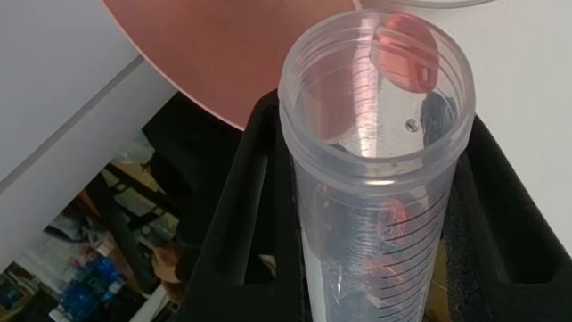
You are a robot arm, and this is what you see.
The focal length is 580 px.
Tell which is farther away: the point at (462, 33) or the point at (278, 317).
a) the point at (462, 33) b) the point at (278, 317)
a
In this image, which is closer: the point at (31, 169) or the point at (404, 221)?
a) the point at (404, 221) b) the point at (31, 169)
a
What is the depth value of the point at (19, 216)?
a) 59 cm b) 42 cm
b
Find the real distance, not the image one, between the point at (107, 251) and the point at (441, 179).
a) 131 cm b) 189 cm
a
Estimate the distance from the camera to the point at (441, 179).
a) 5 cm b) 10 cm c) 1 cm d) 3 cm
b
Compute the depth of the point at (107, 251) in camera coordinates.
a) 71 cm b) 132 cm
b
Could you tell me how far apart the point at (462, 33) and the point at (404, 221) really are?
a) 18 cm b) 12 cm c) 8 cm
a
